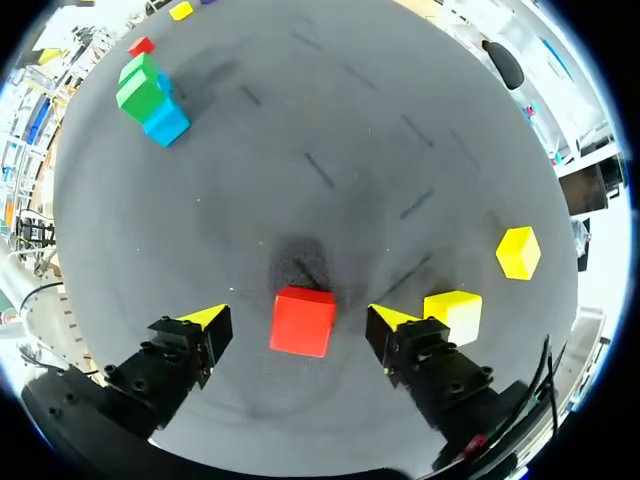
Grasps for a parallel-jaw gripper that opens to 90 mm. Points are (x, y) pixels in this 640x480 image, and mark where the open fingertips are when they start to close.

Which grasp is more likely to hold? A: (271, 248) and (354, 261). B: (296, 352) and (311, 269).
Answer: B

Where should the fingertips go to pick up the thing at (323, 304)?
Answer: [[262, 306], [347, 320]]

